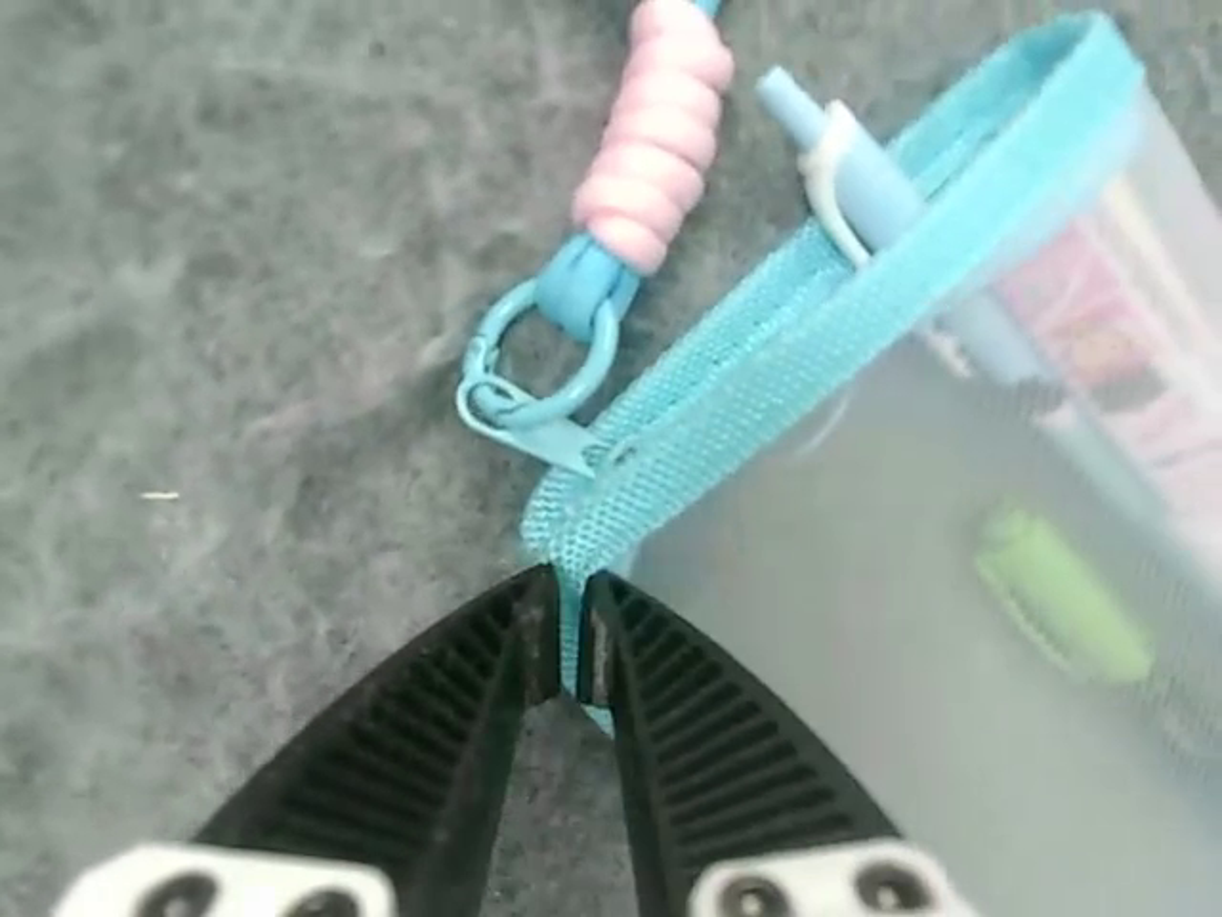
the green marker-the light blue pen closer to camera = light blue pen
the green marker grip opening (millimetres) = 17
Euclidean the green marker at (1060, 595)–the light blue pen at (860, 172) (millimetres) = 86
